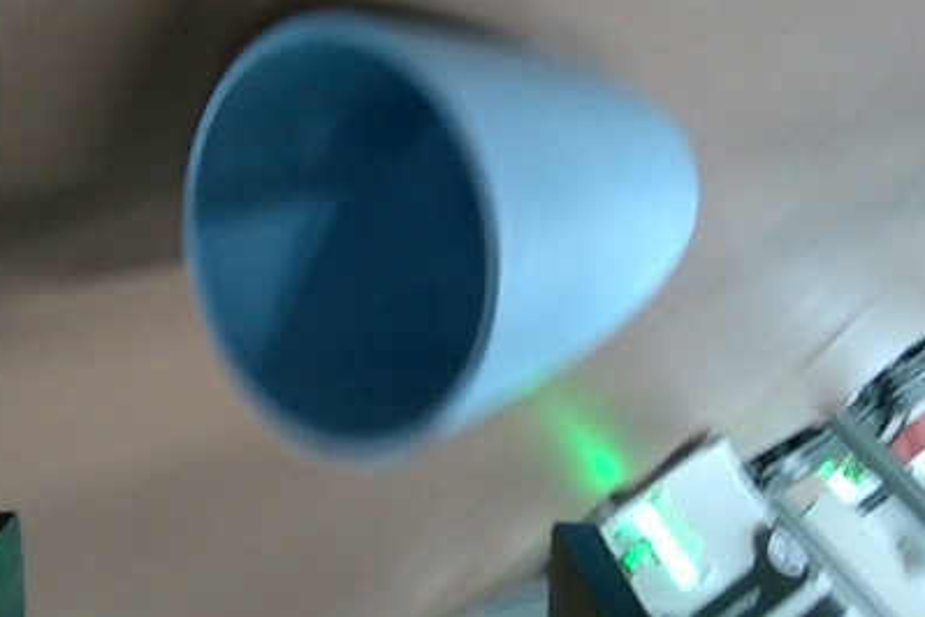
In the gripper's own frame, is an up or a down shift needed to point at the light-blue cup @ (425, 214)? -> Up.
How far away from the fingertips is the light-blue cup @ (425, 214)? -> 94 millimetres.
